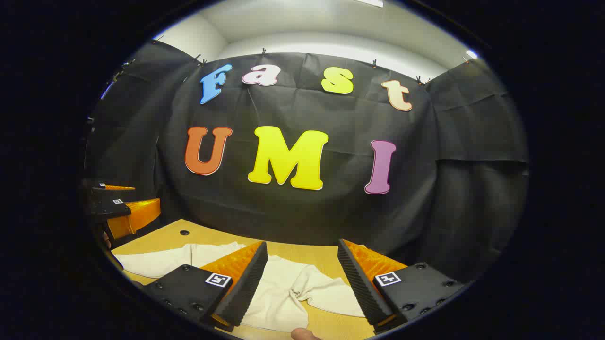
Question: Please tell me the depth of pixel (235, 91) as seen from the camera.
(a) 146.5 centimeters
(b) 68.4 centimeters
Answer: b

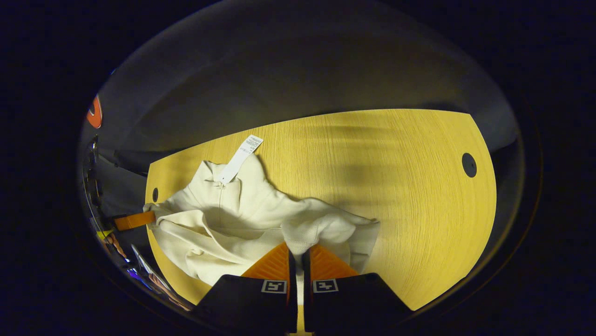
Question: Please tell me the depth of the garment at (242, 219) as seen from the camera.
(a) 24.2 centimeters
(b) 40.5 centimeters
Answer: a

